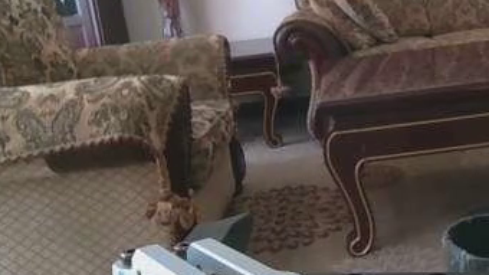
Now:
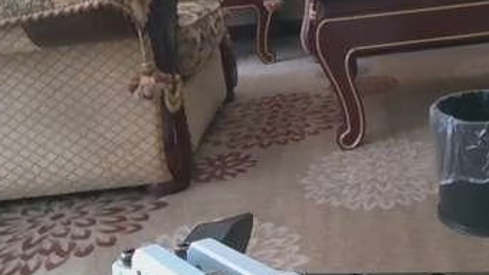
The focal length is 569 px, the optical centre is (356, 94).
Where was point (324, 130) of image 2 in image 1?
[333, 232]
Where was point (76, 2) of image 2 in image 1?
[97, 135]
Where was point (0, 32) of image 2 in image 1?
[22, 163]
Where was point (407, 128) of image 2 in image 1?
[416, 232]
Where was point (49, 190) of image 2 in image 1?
out of view
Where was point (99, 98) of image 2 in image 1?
[115, 218]
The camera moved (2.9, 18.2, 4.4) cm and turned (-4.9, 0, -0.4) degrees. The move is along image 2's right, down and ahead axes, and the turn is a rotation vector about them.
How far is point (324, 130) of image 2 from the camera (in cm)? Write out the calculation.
Match in image 1: (333, 232)
Lens distortion: small
With the camera's turn undone = (333, 232) rotated by (4.9, 0, 0.4) degrees = (333, 181)
Shift in y = 181 − 130 = 51 px
Pixels from centre = 181 − 94 = 87 px
Depth = (focal length × move down − pixels from centre × move ahead) ÷ shift = (569 × 18.2 − 87 × 4.4) ÷ 51 = (10355.8 − 382.8) ÷ 51 = 9973 ÷ 51 = 195.5 cm
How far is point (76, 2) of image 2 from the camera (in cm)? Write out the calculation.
Match in image 1: (97, 135)
Lens distortion: small
With the camera's turn undone = (97, 135) rotated by (4.9, 0, 0.4) degrees = (98, 84)
Shift in y = 84 − 2 = 82 px
Pixels from centre = 84 − 94 = -10 px
Depth = (focal length × move down − pixels from centre × move ahead) ÷ shift = (569 × 18.2 − (-10) × 4.4) ÷ 82 = (10355.8 − (-44)) ÷ 82 = 10399.8 ÷ 82 = 126.8 cm
